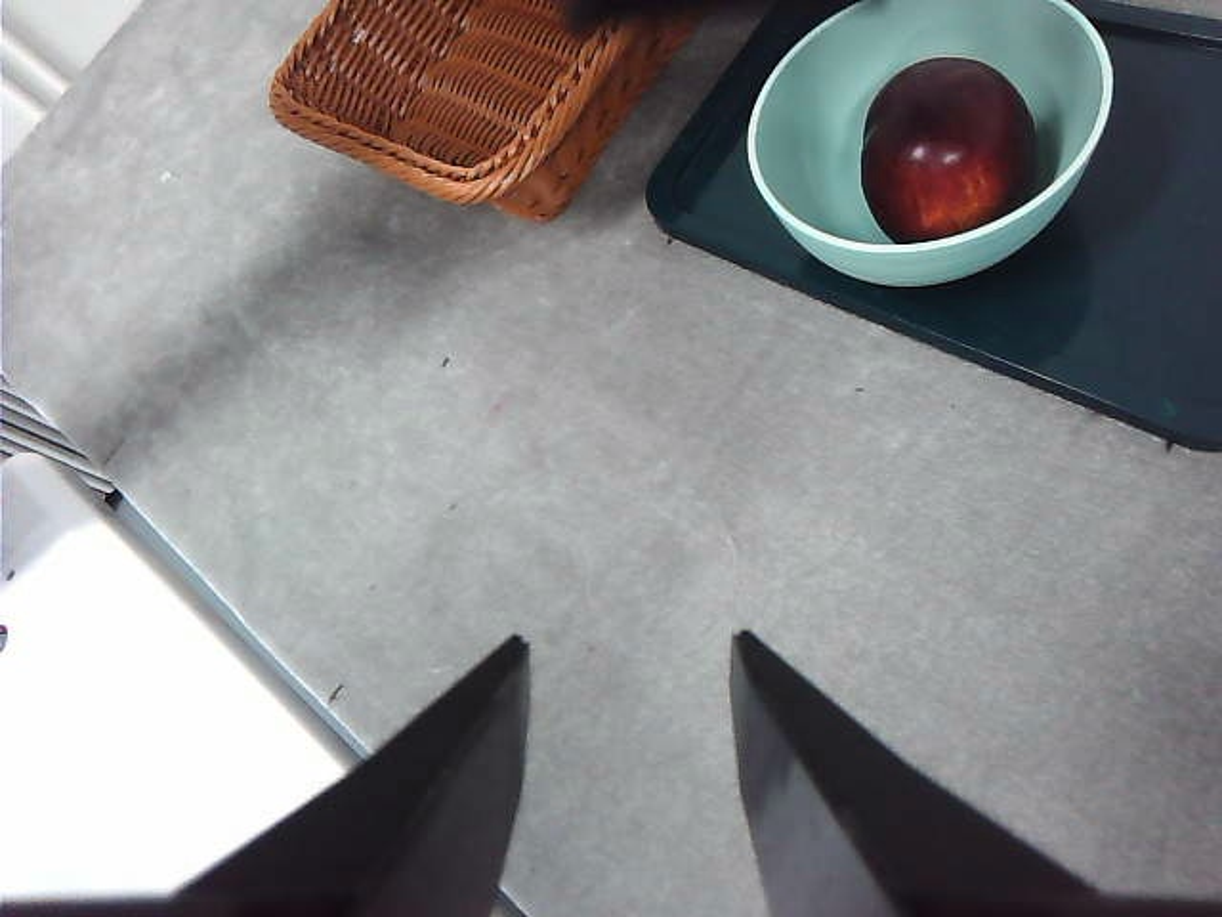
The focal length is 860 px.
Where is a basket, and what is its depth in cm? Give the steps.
Location: (468, 85)
Edge pixels: (272, 109), (631, 109)
Size in the image = 631 − 272 = 359 px
Actual size ≈ 18.4 cm
Depth = focal length × actual size ÷ size in the image = 860 × 18.4 ÷ 359 = 44.1 cm
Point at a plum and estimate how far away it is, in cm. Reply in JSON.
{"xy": [951, 144], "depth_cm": 28.9}
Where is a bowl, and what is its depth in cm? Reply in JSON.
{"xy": [820, 184], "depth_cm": 34.1}
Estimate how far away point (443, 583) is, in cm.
36.6
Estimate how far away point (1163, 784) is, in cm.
25.0
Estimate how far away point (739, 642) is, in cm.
11.9
